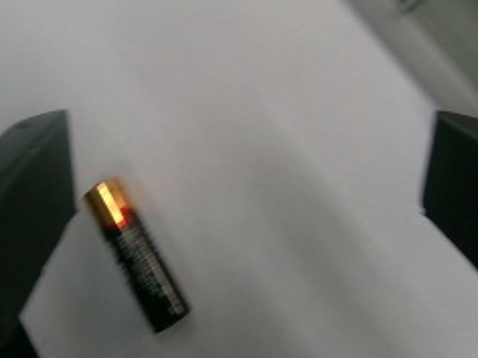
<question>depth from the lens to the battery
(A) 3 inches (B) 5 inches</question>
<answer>(B) 5 inches</answer>
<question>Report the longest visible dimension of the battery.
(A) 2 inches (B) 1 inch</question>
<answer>(A) 2 inches</answer>
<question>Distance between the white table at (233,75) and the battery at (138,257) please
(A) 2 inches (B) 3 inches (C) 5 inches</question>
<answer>(B) 3 inches</answer>
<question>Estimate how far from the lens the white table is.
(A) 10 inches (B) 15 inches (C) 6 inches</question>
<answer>(C) 6 inches</answer>
